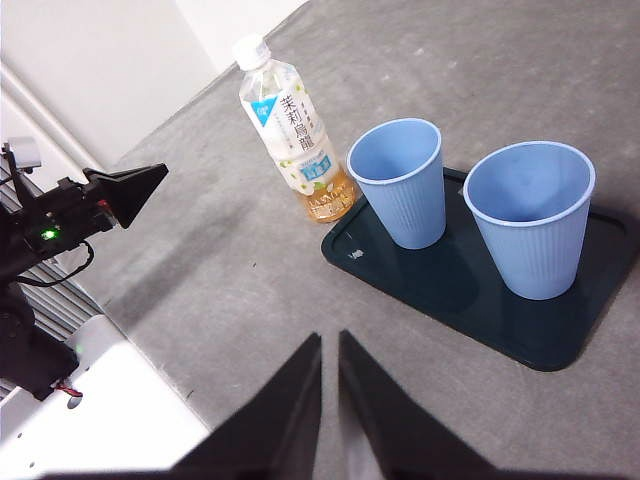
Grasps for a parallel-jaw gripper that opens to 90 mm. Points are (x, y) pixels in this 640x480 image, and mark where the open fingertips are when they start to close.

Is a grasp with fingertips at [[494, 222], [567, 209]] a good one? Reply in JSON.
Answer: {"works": false, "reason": "too_narrow"}

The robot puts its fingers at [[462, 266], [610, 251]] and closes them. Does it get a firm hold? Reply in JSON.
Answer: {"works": false, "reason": "slips"}

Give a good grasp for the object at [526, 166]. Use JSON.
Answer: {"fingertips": [[463, 214], [600, 200]]}

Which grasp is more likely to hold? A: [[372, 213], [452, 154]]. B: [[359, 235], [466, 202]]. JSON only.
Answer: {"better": "A", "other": "slips"}

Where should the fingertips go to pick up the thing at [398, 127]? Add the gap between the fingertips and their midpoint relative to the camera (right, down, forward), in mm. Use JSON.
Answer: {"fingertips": [[354, 190], [450, 155]], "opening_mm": 90, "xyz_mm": [66, -59, 406]}

